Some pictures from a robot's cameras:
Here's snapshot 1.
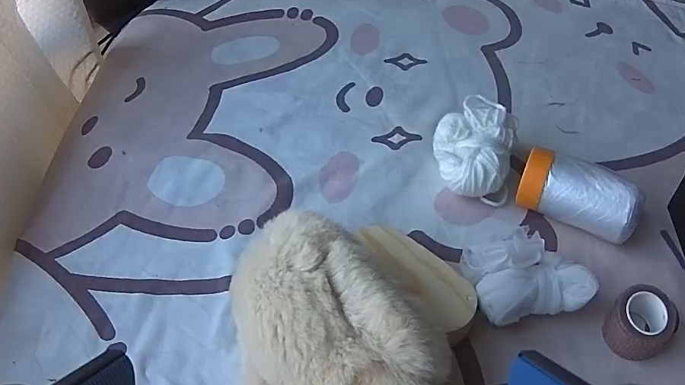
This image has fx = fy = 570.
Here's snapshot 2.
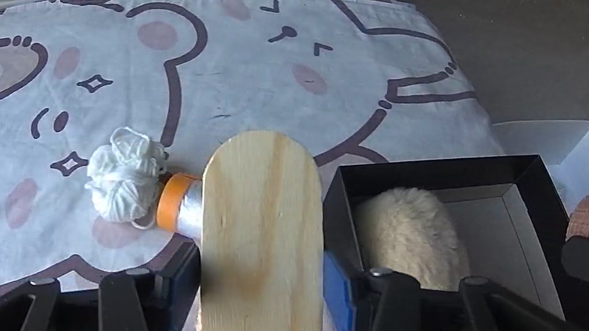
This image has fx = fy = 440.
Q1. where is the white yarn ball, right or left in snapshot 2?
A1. Left.

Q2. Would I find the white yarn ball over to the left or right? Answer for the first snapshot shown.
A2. Right.

